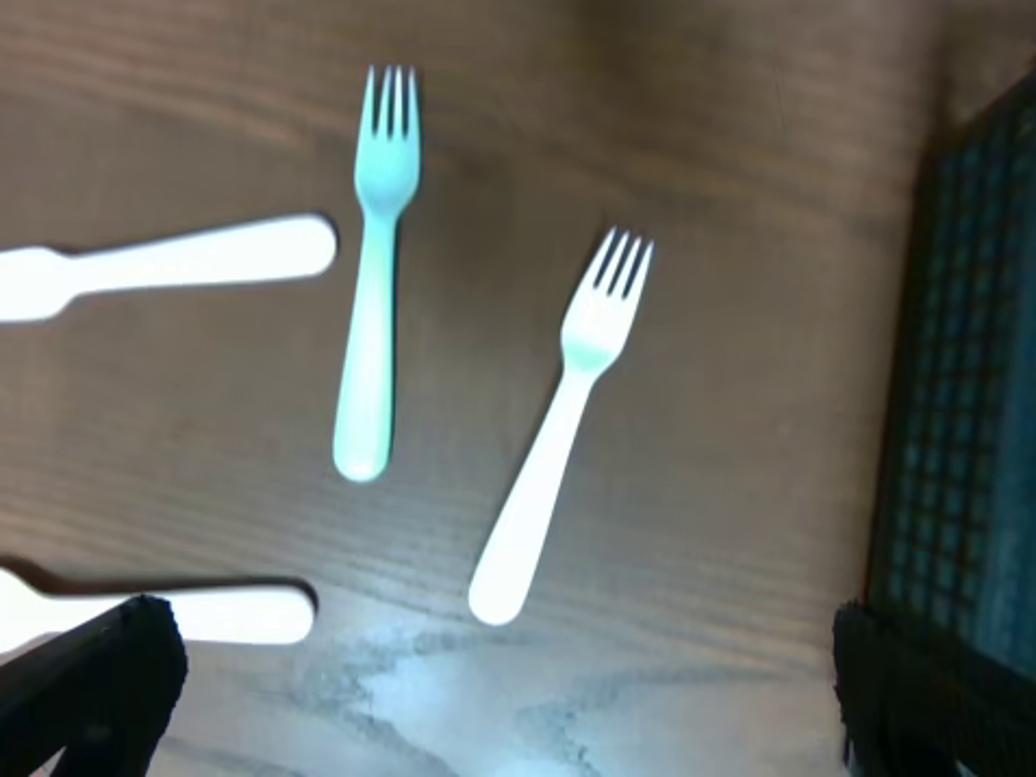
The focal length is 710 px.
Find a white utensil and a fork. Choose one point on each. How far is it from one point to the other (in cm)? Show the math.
White utensil: pixel (14, 285), depth ≈ 28.1 cm
Fork: pixel (604, 307), depth ≈ 28.2 cm
Offset across the image ≈ 23.8 cm
Depth offset = 28.2 - 28.1 = 0.1 cm
Straight-line distance = √(offset across the image² + depth offset²) = √(23.8² + 0.1²) = 23.8 cm
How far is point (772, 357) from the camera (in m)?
0.286
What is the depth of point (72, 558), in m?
0.284
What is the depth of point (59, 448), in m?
0.284
